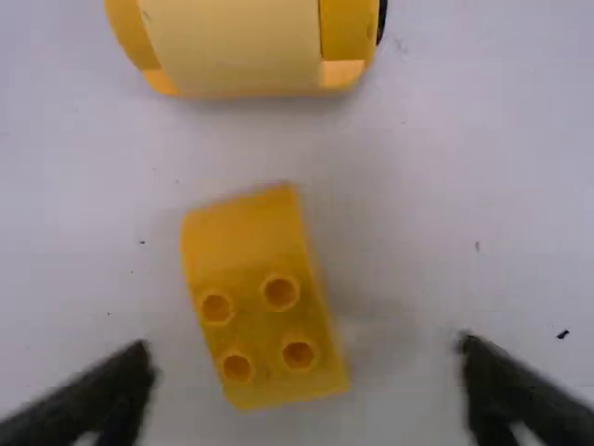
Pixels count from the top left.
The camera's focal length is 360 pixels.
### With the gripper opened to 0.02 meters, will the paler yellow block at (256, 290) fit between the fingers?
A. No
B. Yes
A

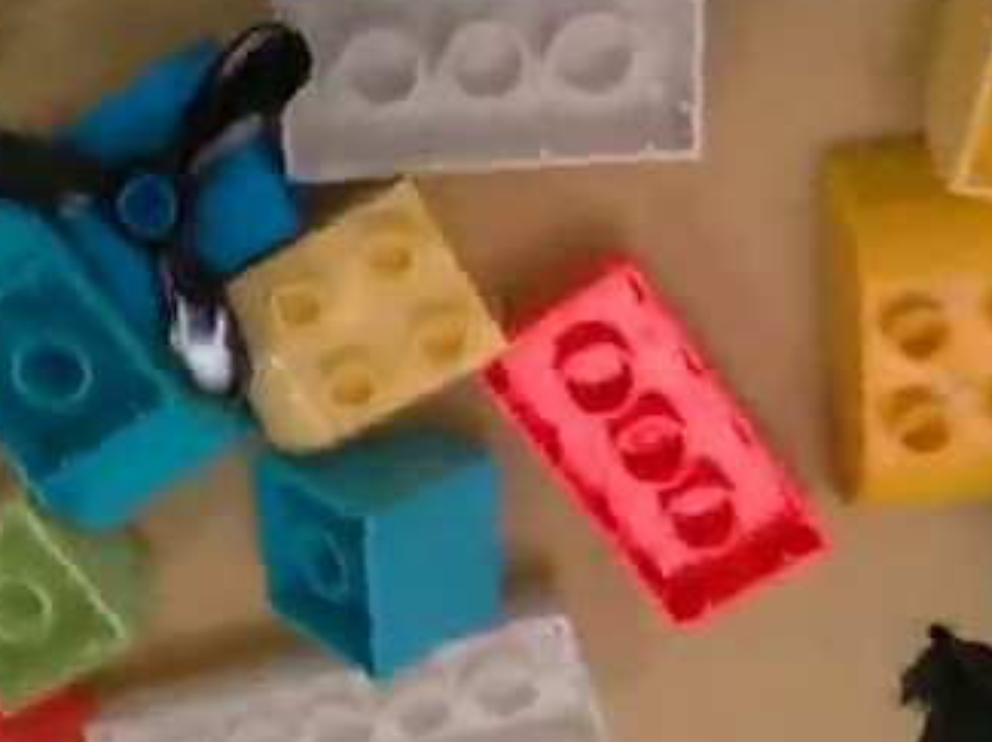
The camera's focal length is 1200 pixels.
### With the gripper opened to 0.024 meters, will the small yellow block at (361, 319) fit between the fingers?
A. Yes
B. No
B

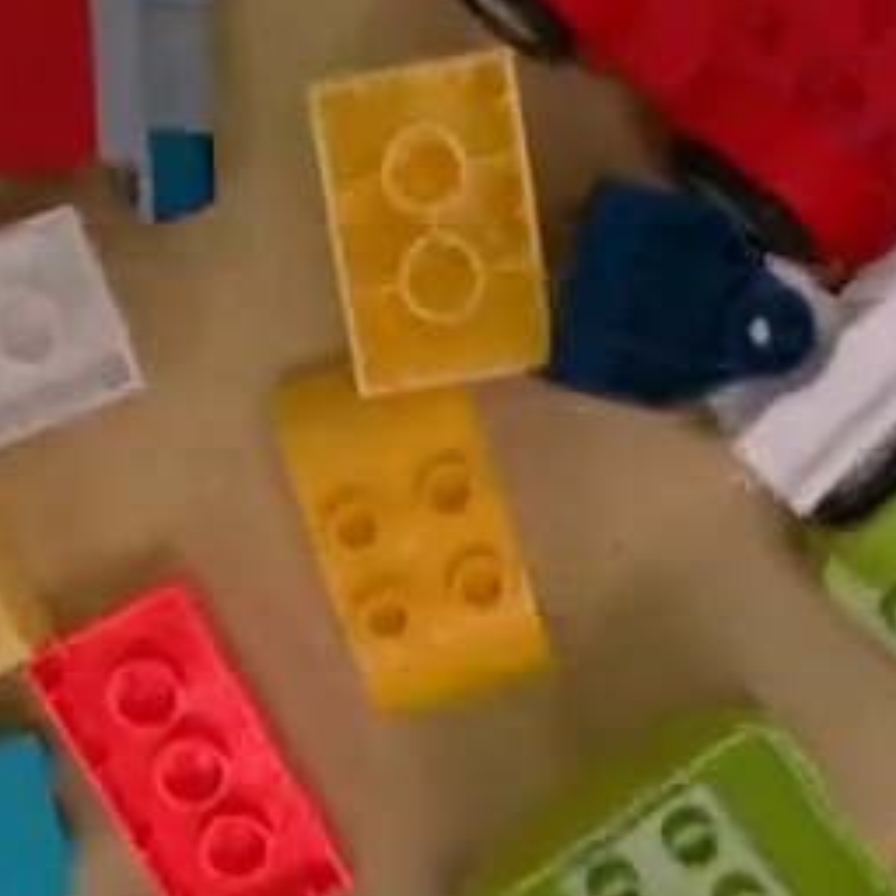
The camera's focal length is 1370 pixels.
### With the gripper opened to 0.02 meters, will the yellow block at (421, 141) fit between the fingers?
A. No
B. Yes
A

